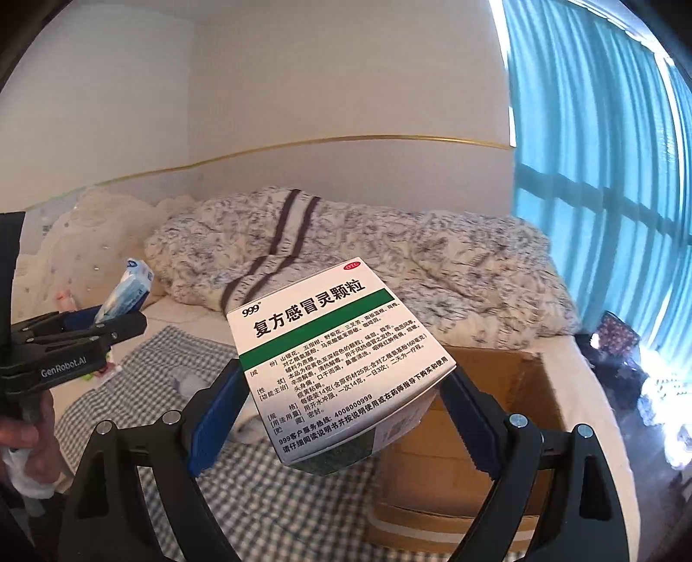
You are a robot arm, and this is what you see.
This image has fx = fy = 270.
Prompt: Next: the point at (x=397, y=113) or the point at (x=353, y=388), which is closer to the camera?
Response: point at (x=353, y=388)

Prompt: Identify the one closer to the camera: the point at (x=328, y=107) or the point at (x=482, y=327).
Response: point at (x=482, y=327)

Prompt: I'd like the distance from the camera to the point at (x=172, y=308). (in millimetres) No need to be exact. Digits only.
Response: 874

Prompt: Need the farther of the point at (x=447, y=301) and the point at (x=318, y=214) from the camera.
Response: point at (x=318, y=214)

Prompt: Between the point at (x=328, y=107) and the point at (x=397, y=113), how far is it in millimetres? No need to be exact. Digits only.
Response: 366

